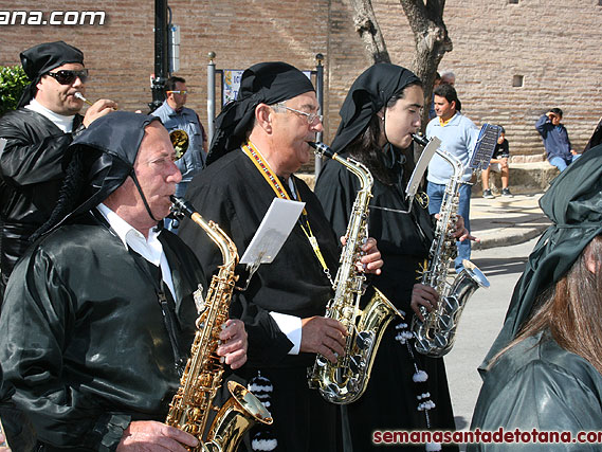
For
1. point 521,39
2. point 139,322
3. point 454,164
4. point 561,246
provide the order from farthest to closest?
point 521,39 > point 454,164 > point 139,322 > point 561,246

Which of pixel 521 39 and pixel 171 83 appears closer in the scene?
pixel 171 83

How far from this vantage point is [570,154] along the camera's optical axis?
17.6m

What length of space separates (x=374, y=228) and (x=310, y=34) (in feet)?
43.4

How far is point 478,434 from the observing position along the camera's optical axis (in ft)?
6.36

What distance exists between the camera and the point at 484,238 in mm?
12205

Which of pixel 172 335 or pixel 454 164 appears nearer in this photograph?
pixel 172 335

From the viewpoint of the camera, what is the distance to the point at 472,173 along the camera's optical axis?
7716 millimetres

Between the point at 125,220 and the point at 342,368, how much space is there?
4.96 feet

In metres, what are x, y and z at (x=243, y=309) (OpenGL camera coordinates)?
(-0.23, -0.33, -3.25)

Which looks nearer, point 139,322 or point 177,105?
point 139,322

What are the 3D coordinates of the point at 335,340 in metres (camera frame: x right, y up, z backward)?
(0.15, -0.48, -3.47)

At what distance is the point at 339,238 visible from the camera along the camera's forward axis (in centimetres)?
405

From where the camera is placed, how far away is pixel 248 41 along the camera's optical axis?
647 inches

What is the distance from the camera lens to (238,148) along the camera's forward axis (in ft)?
12.1

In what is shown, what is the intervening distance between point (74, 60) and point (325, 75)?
41.5 feet

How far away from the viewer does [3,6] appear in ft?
48.0

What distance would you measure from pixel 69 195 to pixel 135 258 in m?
0.30

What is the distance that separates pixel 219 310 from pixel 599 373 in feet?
4.46

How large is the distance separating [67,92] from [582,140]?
59.0ft

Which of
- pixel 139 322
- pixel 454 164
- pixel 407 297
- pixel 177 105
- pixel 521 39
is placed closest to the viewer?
pixel 139 322

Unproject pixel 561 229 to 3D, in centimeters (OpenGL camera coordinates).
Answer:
(62, -1, -197)

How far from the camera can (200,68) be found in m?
16.2
